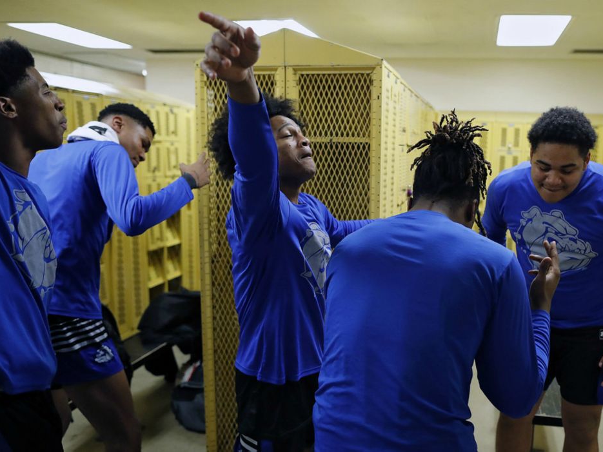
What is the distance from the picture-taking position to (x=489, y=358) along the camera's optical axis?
1.07 m

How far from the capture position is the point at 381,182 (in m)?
2.32

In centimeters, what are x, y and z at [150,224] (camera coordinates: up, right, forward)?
(0, -57, 193)

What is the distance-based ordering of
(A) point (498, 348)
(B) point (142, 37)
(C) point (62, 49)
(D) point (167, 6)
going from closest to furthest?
(A) point (498, 348)
(D) point (167, 6)
(B) point (142, 37)
(C) point (62, 49)

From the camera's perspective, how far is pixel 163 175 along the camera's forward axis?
14.4 feet

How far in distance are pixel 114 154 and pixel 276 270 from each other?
95 cm

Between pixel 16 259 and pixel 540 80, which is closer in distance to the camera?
pixel 16 259

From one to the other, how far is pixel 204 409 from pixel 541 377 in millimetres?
2350

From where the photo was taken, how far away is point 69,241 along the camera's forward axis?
6.31 feet

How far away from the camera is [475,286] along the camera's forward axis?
1008 mm

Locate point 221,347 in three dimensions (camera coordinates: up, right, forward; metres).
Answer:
(-0.60, -0.40, 2.52)

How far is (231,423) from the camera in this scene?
8.49ft

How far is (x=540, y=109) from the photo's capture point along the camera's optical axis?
21.4 feet

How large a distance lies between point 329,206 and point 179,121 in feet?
9.17

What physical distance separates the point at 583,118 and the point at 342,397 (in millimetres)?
1474

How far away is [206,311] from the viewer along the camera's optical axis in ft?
8.13

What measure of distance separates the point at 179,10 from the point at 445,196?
4171 millimetres

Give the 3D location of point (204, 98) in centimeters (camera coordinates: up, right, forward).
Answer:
(59, -45, 236)

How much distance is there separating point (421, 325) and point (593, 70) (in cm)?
669

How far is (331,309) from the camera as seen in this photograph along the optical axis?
1.16m

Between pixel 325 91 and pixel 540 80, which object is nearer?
pixel 325 91

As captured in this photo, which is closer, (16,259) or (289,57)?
(16,259)

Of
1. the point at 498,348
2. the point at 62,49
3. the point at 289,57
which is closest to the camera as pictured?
the point at 498,348
